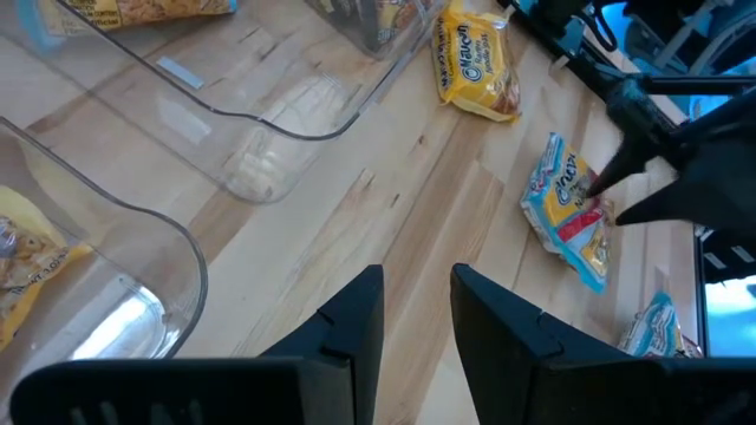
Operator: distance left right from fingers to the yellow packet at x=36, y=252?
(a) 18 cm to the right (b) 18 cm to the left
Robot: b
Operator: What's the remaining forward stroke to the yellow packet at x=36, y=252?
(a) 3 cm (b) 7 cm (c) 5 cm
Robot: b
